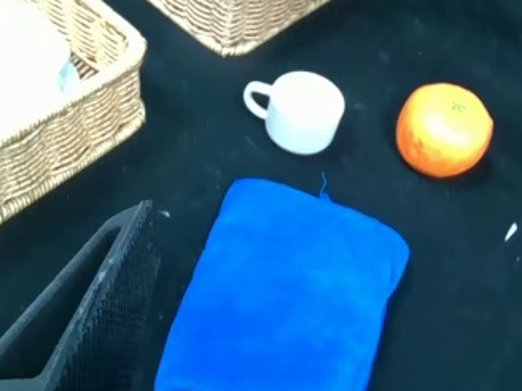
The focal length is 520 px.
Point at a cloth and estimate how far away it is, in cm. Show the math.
Position in the image: (284, 302)
Edge pixels: (193, 275), (381, 336)
Size in pixels = sqrt((381 - 193)**2 + (336 - 275)**2) = 198 px
Physical size ~ 11.7 cm
Depth = focal length * physical size / size in pixels = 520 * 11.7 / 198 = 30.7 cm
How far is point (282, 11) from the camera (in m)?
0.46
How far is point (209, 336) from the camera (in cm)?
27.6
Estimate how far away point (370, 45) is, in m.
0.49
